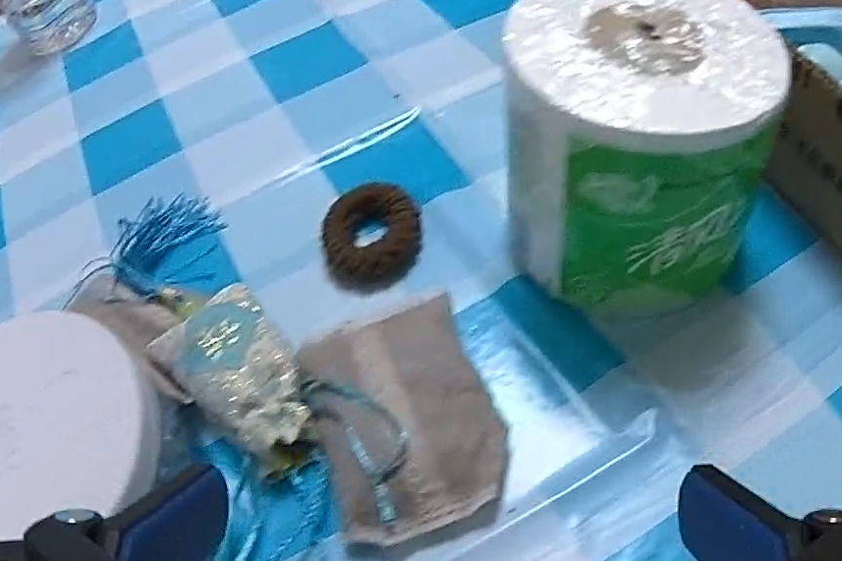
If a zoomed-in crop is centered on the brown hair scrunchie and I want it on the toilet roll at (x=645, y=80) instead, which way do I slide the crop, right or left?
right
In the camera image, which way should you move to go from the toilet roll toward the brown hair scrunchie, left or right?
left
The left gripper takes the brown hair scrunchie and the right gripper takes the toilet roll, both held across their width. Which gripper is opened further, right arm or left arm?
right arm
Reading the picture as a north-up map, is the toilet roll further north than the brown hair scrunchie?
yes
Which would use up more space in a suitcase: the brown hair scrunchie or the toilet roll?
the toilet roll
